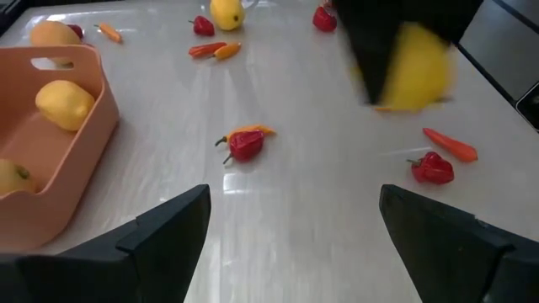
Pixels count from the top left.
(1) Seen in this image, does the gripper lie right or left of the shallow orange plastic bin located at [30, 223]?
Solution: right
(2) To drag the shallow orange plastic bin located at [30, 223] across to the fruit located at [64, 102], does it go up or down in the image?
Solution: up
(3) With fingertips that can travel 10 centimeters in a straight line, would the gripper fail to reach the red pepper located at [431, 167]? Yes or no?
Solution: yes
(4) From the camera's view, to reach the fruit located at [64, 102], which way must the red pepper located at [431, 167] travel horizontally?
Solution: left
